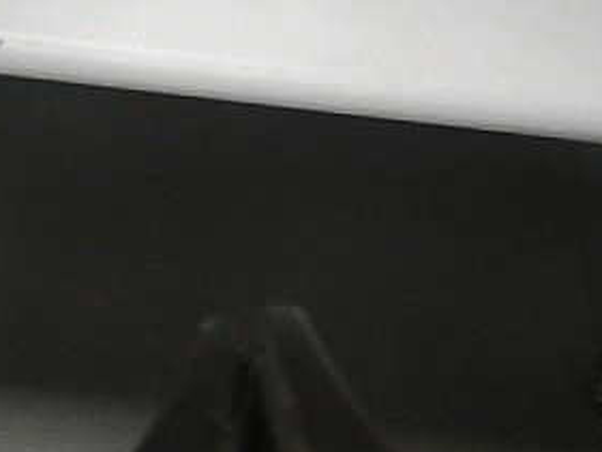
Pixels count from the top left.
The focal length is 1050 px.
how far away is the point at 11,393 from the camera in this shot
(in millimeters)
About 1069 millimeters from the camera.
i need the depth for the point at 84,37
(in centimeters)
I'd say 36.6 centimeters.
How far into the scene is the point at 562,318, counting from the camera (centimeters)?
The depth is 112.2 centimeters.
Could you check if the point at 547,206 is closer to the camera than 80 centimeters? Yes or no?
no
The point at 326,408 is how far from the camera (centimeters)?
Looks like 9.2 centimeters.
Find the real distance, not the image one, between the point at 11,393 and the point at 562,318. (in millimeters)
565 millimeters
